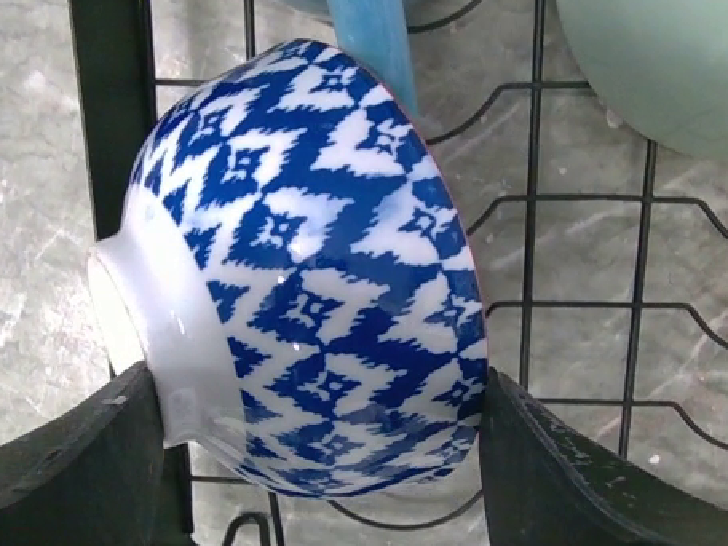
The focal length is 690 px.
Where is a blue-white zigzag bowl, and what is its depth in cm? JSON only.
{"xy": [315, 257], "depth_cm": 12.4}
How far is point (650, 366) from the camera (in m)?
0.259
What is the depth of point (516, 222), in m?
0.247
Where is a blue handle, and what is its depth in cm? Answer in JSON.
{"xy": [363, 2], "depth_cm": 13.3}
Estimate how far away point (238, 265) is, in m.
0.127
